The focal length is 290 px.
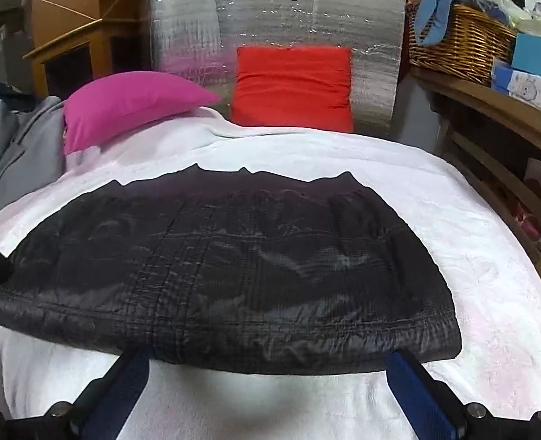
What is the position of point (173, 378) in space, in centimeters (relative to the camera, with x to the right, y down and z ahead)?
(-8.2, 13.0, 20.3)

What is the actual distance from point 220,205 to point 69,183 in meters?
0.457

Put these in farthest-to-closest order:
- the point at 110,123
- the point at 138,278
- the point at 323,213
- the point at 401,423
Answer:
the point at 110,123 → the point at 323,213 → the point at 138,278 → the point at 401,423

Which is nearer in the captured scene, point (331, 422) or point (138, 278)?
point (331, 422)

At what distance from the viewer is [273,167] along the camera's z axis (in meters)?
0.537

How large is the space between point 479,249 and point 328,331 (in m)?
0.337

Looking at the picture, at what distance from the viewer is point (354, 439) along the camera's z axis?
16.2 centimetres

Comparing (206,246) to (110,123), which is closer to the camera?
(206,246)

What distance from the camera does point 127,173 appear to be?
0.552 meters

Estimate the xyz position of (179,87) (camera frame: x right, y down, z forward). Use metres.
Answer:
(-0.213, -0.329, 0.618)

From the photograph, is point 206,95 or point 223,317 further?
point 206,95

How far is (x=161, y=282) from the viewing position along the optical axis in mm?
224

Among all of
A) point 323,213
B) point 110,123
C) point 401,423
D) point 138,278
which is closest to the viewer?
point 401,423

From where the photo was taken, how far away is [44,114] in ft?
2.037

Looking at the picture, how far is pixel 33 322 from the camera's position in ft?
0.638

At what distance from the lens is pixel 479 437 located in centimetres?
4.2

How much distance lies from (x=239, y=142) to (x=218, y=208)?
0.377 meters

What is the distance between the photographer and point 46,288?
8.42 inches

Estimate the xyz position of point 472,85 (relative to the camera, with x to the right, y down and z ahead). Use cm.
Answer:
(48.8, -35.5, 51.4)

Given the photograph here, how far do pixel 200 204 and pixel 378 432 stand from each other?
1.012 feet

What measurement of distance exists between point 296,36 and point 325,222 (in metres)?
0.860

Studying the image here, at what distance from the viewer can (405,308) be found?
0.205 meters

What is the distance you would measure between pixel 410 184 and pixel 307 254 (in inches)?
14.47
